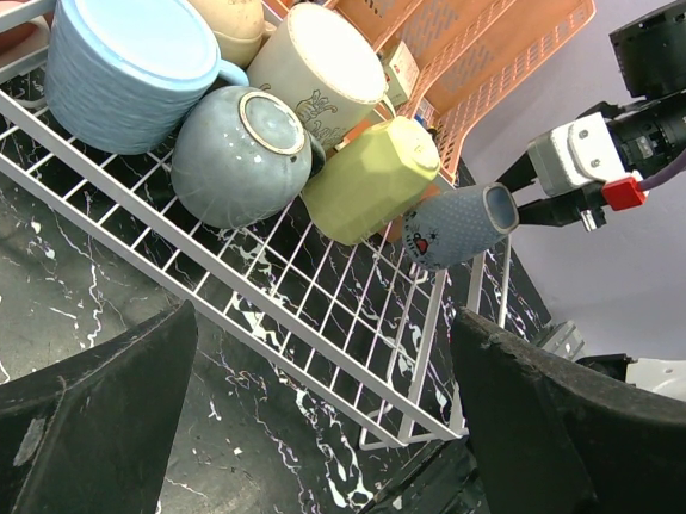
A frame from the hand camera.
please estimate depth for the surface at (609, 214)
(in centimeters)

72.8

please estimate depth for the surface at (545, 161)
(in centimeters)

30.8

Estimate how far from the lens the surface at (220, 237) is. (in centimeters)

41.7

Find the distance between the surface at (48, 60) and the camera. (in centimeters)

28.8

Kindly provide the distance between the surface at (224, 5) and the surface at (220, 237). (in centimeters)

18.8

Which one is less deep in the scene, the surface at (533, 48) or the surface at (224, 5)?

surface at (224, 5)

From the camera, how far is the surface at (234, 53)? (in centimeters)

36.9

